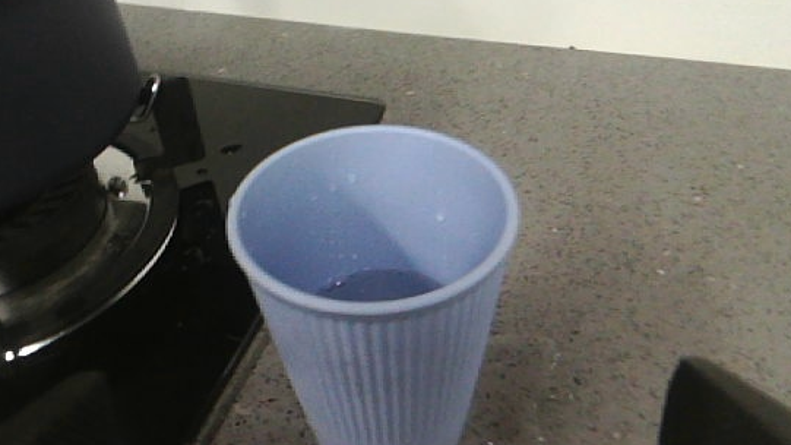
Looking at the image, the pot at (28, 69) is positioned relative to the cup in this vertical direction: up.
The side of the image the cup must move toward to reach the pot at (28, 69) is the left.
